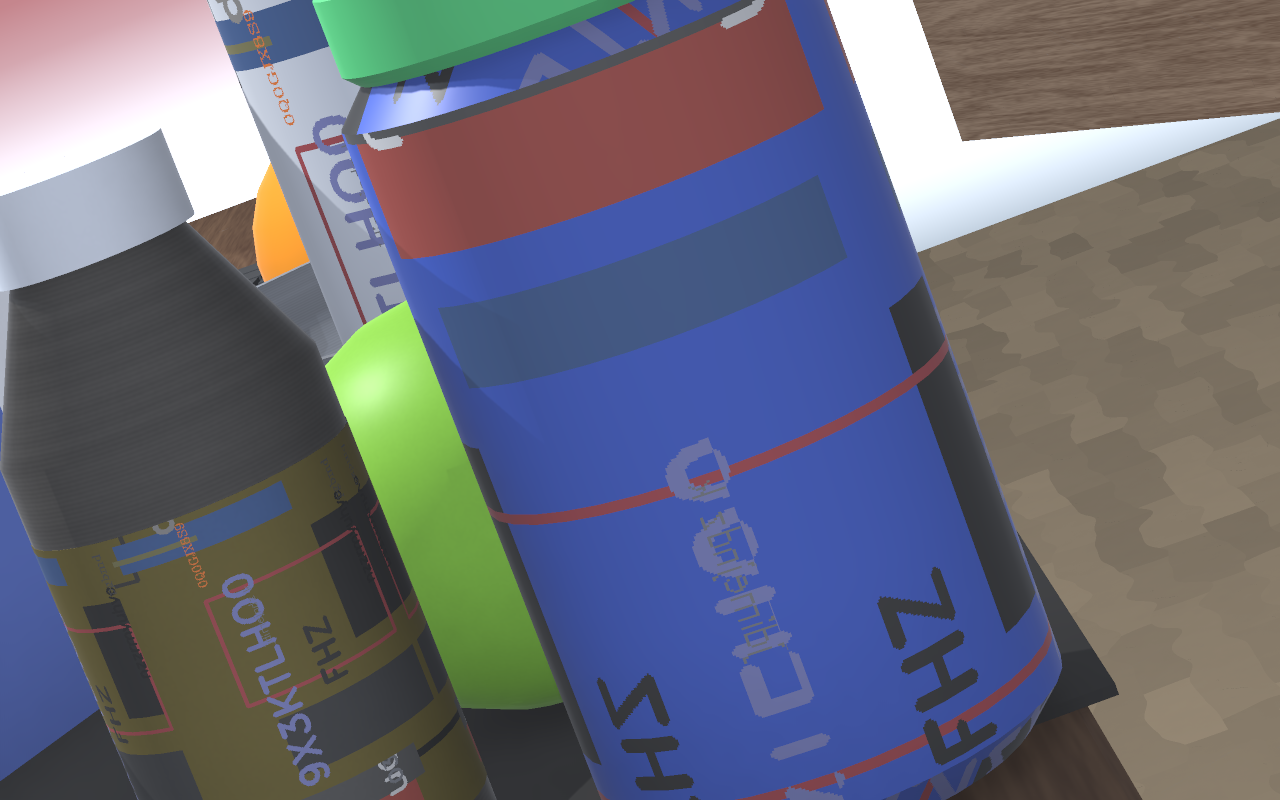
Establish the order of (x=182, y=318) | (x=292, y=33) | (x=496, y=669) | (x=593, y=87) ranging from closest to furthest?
1. (x=593, y=87)
2. (x=182, y=318)
3. (x=496, y=669)
4. (x=292, y=33)

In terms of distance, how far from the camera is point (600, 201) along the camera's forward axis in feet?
1.446

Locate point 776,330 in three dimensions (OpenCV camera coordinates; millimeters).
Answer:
(18, -9, 447)

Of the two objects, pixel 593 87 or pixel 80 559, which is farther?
pixel 80 559

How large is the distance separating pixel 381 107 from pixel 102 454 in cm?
6.2

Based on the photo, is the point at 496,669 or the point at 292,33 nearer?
the point at 496,669

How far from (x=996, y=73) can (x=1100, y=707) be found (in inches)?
119.95

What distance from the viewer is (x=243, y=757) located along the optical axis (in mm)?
475

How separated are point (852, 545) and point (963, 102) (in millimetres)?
5595

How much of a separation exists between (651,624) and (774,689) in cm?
1.9

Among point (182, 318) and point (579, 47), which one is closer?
point (579, 47)

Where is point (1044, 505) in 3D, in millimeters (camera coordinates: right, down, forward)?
(428, 112, 3612)

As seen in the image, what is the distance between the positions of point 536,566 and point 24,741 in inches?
9.52

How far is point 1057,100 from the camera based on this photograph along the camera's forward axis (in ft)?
18.839

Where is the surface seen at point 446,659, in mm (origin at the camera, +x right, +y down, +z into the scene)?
(-31, 42, 555)

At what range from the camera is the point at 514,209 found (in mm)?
444

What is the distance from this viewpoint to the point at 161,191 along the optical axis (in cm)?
47.6

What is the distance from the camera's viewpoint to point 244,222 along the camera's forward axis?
147.9cm

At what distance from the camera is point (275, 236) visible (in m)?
0.917

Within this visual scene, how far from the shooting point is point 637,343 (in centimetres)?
44.5

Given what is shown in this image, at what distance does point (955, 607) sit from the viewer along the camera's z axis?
1.512 feet

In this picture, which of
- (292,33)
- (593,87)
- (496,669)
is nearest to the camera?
(593,87)
